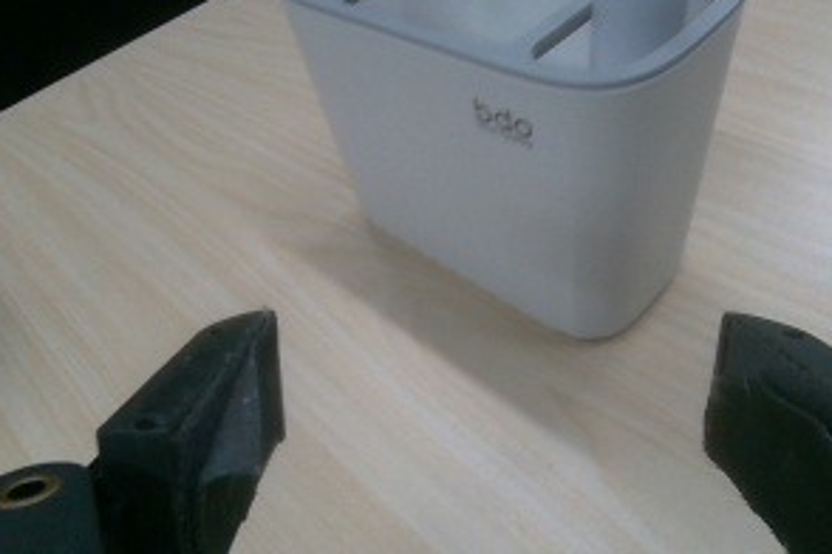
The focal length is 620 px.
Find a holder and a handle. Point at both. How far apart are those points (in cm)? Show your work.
Holder: at (519, 148), depth: about 17.4 cm
Handle: at (640, 9), depth: about 15.3 cm
Gap in the image plane: about 4.1 cm
Depth gap = 17.4 - 15.3 = 2.1 cm
Distance = sqrt(gap in the image plane^2 + depth gap^2) = sqrt(4.1^2 + 2.1^2) = 4.6 cm
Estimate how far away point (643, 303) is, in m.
0.228
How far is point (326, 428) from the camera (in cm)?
23.0
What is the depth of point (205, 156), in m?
0.351
